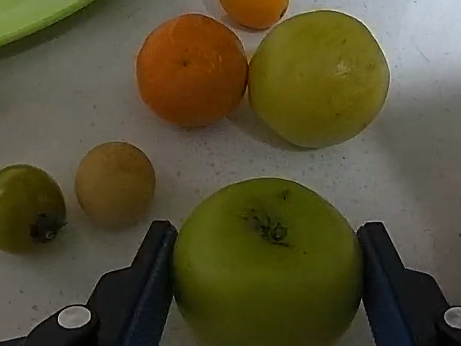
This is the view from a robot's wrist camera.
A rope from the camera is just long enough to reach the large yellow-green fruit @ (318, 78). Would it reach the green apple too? Yes
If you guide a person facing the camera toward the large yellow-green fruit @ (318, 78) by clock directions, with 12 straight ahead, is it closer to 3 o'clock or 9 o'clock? 9 o'clock
